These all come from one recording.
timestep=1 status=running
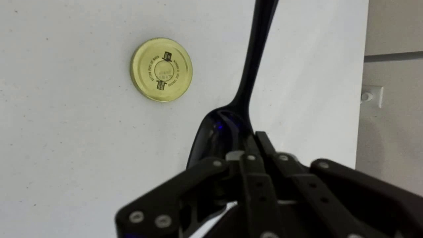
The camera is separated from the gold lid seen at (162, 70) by 252mm.
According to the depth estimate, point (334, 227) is 73mm from the camera.
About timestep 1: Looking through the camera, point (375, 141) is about 814mm away.
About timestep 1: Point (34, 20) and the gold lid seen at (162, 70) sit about 113mm from each other.
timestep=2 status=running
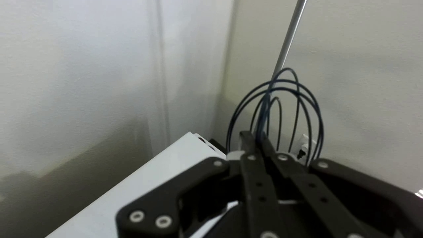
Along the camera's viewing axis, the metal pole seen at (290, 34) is 440mm out.
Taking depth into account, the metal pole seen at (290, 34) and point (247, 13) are 461mm apart.
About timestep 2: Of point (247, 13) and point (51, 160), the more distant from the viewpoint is point (247, 13).
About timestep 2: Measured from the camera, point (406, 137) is 679mm away.
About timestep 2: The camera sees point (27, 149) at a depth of 565mm.
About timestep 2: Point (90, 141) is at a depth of 696mm.
